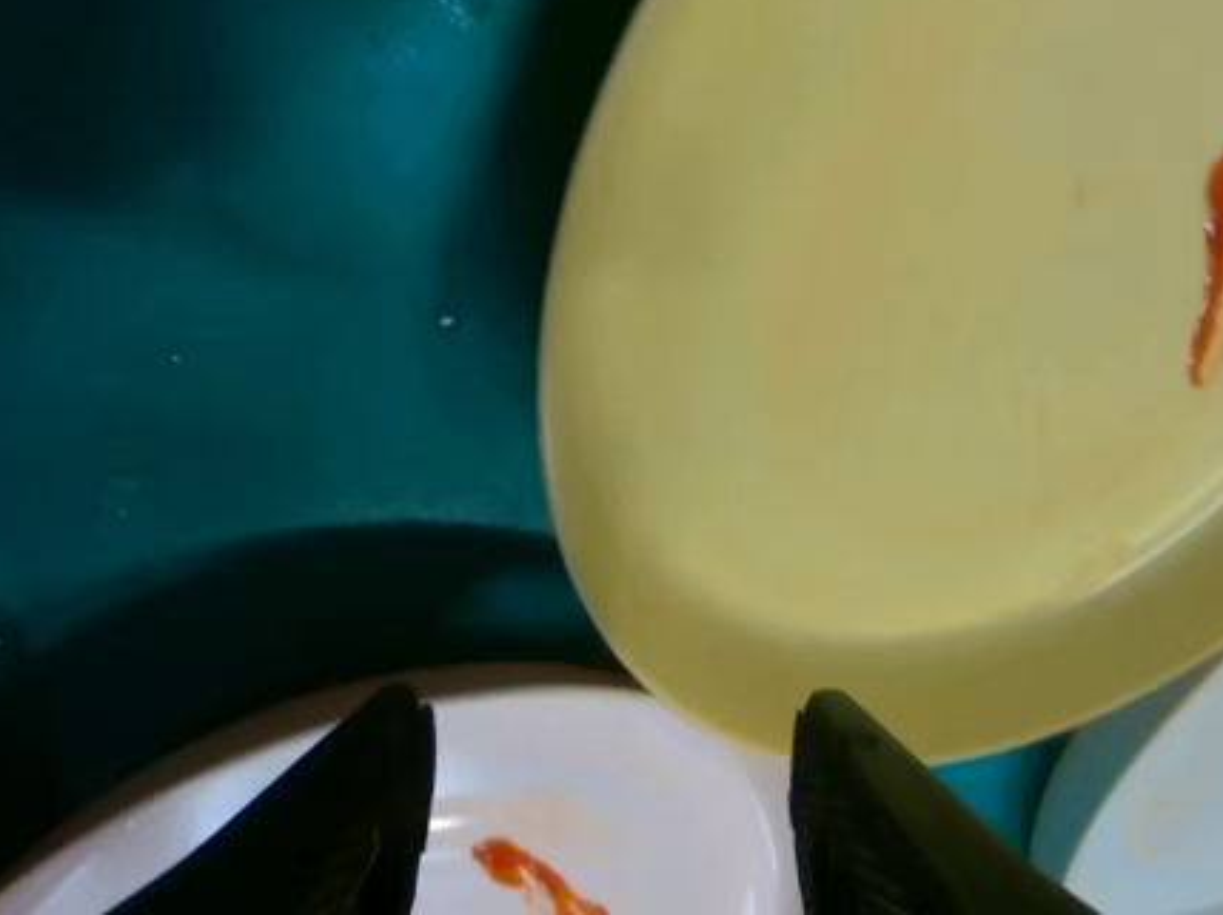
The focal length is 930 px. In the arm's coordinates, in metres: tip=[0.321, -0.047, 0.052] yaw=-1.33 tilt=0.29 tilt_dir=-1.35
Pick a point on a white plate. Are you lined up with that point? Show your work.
White plate: at (640, 799)
Spot straight below the gripper: (502, 461)
Gap right in the image ≈ 0.021 m
Gap up in the image ≈ -0.071 m
Image right, in the arm's axes = (cos(yaw), sin(yaw)) = (cos(-1.33), sin(-1.33)) = (0.238, -0.971)
Image up, in the arm's axes = (-sin(yaw), cos(yaw)) = (0.971, 0.238)
Move = gap right × image right + gap up × image up = 0.021 × (0.238, -0.971) + (-0.071) × (0.971, 0.238) = (-0.064, -0.037) m
Goal = tip + move = (0.321, -0.047) + (-0.064, -0.037) = (0.257, -0.084) m
Length of the move = √((-0.064)² + (-0.037)²) = 0.074 m
Lined up (within 0.02 m)? 0.074 ≥ 0.02, so no
